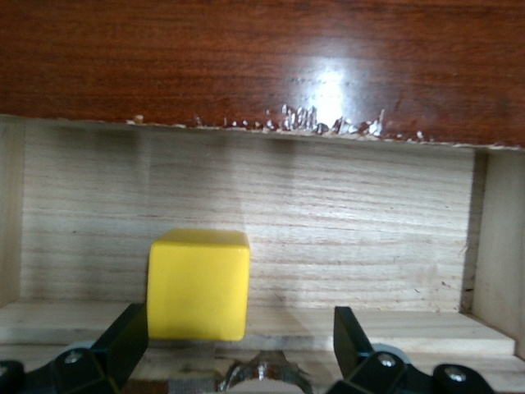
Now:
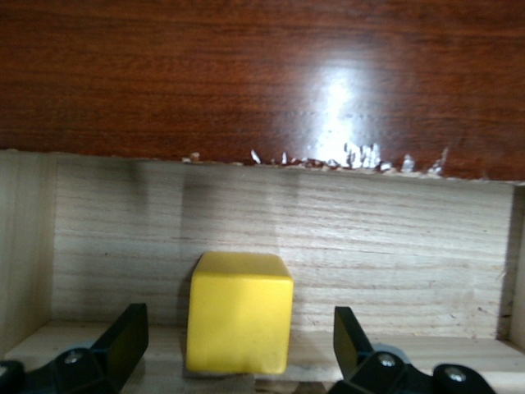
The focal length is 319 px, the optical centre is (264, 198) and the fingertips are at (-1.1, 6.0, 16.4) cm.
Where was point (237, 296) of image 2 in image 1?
[195, 264]
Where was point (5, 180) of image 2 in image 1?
out of view
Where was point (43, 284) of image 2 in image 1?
[10, 262]
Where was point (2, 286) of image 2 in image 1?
out of view
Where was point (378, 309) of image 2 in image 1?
[344, 285]
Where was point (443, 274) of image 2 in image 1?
[407, 250]
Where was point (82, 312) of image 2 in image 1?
[51, 289]
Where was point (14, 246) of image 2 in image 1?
out of view
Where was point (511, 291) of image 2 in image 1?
[473, 266]
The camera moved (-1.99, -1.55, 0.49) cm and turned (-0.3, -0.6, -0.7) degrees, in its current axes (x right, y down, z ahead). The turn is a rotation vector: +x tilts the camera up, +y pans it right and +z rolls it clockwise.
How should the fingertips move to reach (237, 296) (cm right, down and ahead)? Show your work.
In image 1: (195, 264)
Lens distortion: small
Corrected for the turn = (195, 264) rotated by (0.3, 0.6, 0.7) degrees = (198, 261)
Shift in x = 198 - 237 = -39 px
Pixels from centre = 198 - 264 = -66 px
Depth = (focal length * move right - pixels from centre * move ahead) / shift = (319 * (-1.99) - (-66) * 0.49) / (-39) = (-634.81 - (-32.34)) / (-39) = -602.47 / (-39) = 15.4 cm
Right of the camera = (x - centre x) * depth / focal length = (237 - 264) * 15.4 / 319 = -1.3 cm
Down from the camera = (y - centre y) * depth / focal length = (296 - 198) * 15.4 / 319 = 4.7 cm
Offset = (right, down, depth) - fingertips = (-1.3, 4.7, 15.4) - (-1.1, 6.0, 16.4) = (-0.2, -1.3, -1.0) cm
Between the fingers? maybe
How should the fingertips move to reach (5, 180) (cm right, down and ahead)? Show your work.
In image 1: out of view, so can't triangulate
Depth by eye ≈ 15.1 cm
Right of the camera ≈ -12.5 cm
Down from the camera ≈ -0.9 cm
Offset = (right, down, depth) - fingertips = (-12.5, -0.9, 15.1) - (-1.1, 6.0, 16.4) = (-11.4, -6.9, -1.3) cm
Between the fingers? no
